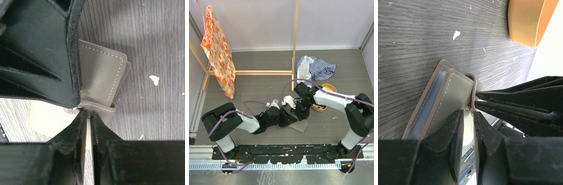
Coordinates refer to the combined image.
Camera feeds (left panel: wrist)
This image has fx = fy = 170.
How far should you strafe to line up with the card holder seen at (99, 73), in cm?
1.0cm to the right
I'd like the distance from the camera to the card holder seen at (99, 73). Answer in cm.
13.1cm
